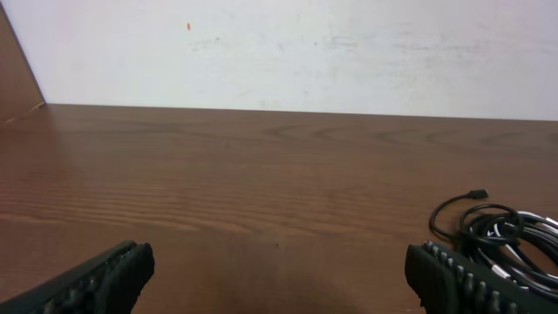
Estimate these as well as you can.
- Does the point at (x=200, y=109) lie beyond 20 inches of the camera? True or false?
- true
- Does the point at (x=373, y=118) lie beyond 50 inches of the camera? True or false?
- false
- Does the point at (x=1, y=180) lie beyond 9 inches of the camera? True or false?
- true
- Does the point at (x=268, y=280) lie beyond 20 inches of the camera? True or false?
- false
- Does the point at (x=540, y=117) lie beyond 10 inches of the camera? True or false?
- true
